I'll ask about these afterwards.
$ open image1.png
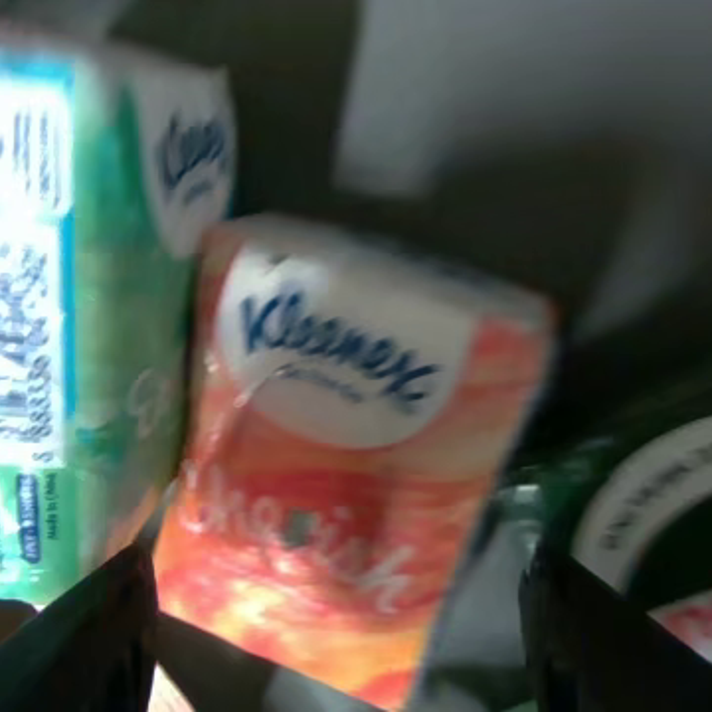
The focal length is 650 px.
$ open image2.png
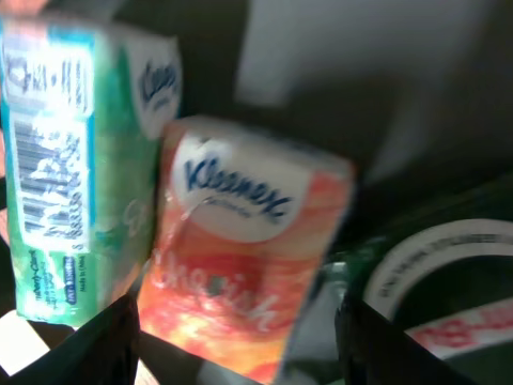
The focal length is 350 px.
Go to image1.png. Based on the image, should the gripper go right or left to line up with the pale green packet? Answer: left
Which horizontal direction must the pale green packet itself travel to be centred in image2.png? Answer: right
